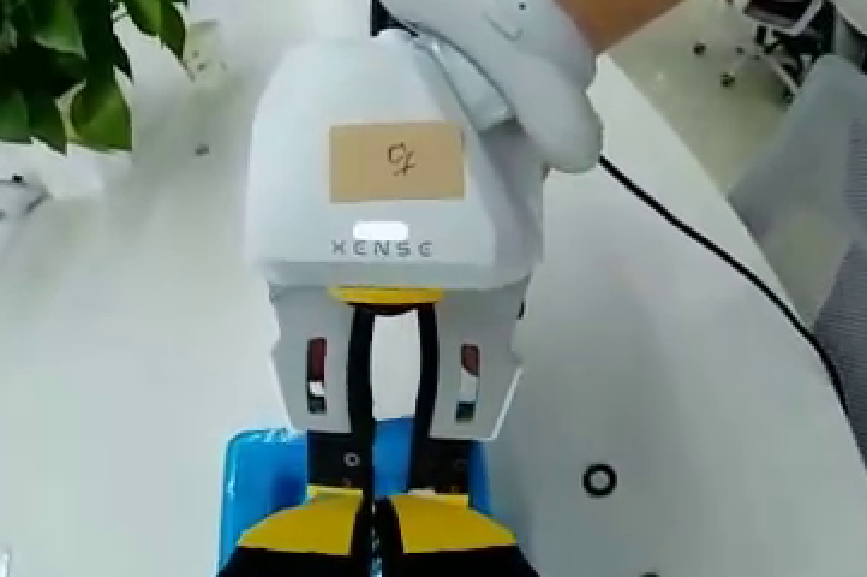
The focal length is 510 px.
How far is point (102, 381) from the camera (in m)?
0.333
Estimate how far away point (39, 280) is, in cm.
42.3
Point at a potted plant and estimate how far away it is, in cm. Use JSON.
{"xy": [30, 58], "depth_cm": 33.2}
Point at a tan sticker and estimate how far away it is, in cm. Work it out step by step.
Pixel: (380, 162)
Edge pixels: (329, 163), (461, 159)
Apparent span = √((461 - 329)² + (163 - 159)²) = 132 px
Physical span ≈ 2.6 cm
Distance = focal length · physical span / apparent span = 510 · 2.6 / 132 = 10.0 cm
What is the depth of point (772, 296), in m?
0.284
